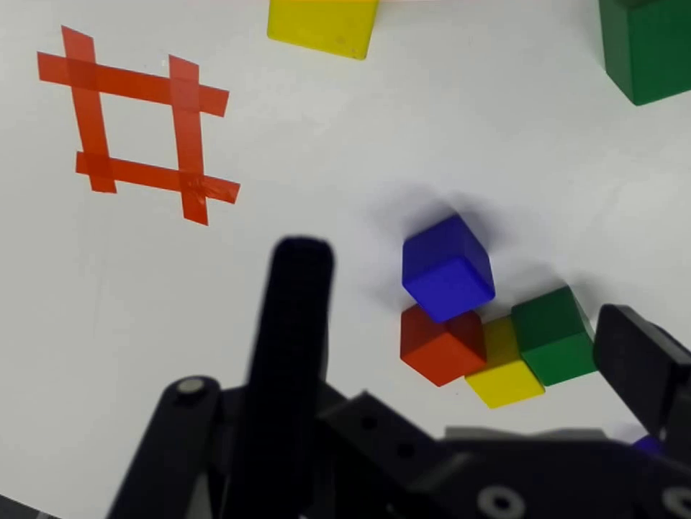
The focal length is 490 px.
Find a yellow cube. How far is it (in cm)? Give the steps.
Position in the image: (504, 383)
Endpoints: (466, 381), (520, 355)
Size in pixels = sqrt((520 - 466)^2 + (381 - 355)^2) = 60 px
Real size ≈ 4.8 cm
Distance from the camera = focal length * real size / size in pixels = 490 * 4.8 / 60 = 39.2 cm
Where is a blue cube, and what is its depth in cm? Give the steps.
Position in the image: (446, 260)
Endpoints: (425, 230), (466, 311)
Size in pixels = sqrt((466 - 425)^2 + (311 - 230)^2) = 91 px
Real size ≈ 6.6 cm
Distance from the camera = focal length * real size / size in pixels = 490 * 6.6 / 91 = 35.5 cm
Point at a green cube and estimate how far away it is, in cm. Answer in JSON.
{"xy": [674, 40], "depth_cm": 23.2}
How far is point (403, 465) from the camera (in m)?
0.08
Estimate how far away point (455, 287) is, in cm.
33.8
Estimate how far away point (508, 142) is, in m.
0.32
